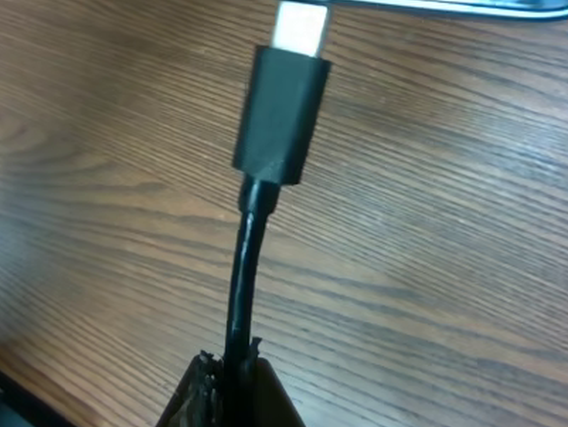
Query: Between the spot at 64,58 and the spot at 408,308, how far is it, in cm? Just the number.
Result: 31
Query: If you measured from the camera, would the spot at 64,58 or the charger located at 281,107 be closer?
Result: charger located at 281,107
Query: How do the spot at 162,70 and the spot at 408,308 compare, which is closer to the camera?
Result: spot at 408,308
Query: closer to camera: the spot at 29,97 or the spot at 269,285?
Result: spot at 269,285
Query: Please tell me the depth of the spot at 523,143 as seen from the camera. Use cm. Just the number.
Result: 25
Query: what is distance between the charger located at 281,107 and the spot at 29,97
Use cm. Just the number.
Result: 36
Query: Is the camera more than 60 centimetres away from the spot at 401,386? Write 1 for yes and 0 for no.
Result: 0
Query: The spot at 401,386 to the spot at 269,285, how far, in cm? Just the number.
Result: 10
